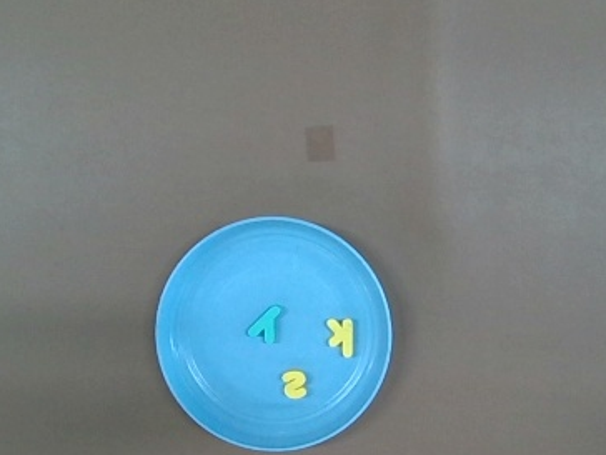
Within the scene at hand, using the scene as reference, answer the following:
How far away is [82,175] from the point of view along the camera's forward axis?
0.574 meters

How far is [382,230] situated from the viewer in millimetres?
556

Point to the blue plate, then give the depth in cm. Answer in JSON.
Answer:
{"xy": [188, 359], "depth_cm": 55.7}

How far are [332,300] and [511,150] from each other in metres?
0.200

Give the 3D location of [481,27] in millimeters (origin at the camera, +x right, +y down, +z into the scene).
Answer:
(152, -169, 549)

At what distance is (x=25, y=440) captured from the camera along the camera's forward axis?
0.579 m

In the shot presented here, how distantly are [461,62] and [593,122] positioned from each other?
0.123m

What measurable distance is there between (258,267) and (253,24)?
20.7 cm

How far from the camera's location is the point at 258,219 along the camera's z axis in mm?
540

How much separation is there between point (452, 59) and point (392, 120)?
73 millimetres

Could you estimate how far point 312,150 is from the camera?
0.560 meters

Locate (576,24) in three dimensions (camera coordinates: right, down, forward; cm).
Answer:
(23.2, -17.2, 54.3)

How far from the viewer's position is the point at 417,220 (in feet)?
1.817

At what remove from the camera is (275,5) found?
0.561m

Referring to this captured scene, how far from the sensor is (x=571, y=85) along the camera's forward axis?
54.4cm
